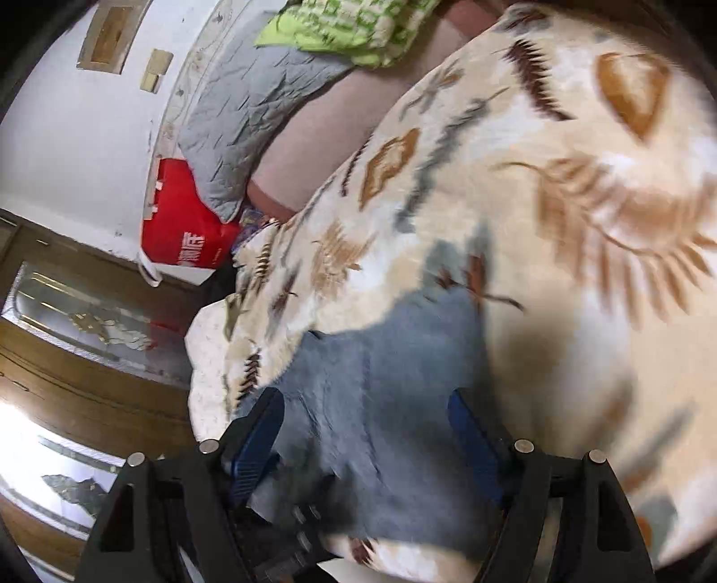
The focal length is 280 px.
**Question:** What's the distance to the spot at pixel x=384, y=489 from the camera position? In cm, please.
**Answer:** Maybe 18.1 cm.

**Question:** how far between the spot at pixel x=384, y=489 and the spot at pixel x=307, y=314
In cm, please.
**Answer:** Close to 27.1 cm.

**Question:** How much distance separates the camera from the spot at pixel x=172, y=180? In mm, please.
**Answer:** Its depth is about 640 mm.

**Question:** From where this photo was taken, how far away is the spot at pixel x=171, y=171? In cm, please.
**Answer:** 64.6 cm, roughly.

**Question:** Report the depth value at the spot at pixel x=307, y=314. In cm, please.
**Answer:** Approximately 39.7 cm.

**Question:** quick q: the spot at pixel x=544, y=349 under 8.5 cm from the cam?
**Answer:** nope

